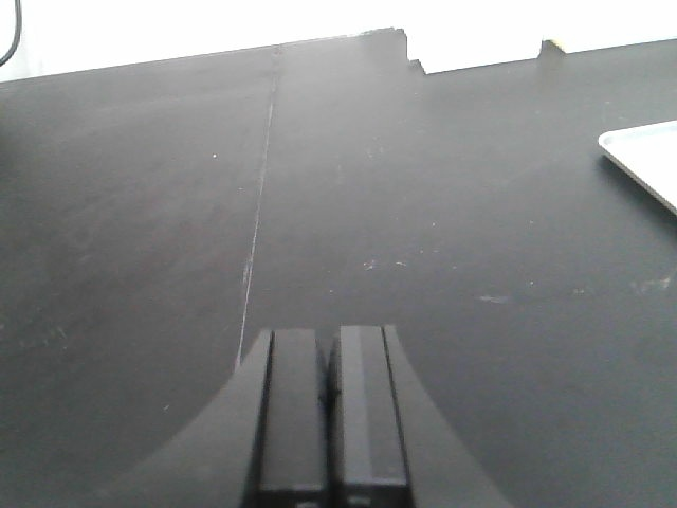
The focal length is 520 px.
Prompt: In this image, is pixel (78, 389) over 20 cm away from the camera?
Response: Yep

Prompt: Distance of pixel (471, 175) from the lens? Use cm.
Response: About 41.5 cm.

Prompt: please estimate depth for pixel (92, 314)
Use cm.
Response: About 33.6 cm.

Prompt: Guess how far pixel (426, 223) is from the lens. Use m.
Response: I'd say 0.371 m.

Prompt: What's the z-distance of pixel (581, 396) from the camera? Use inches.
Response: 9.8 in or so.

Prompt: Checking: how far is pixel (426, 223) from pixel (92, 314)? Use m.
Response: approx 0.233 m

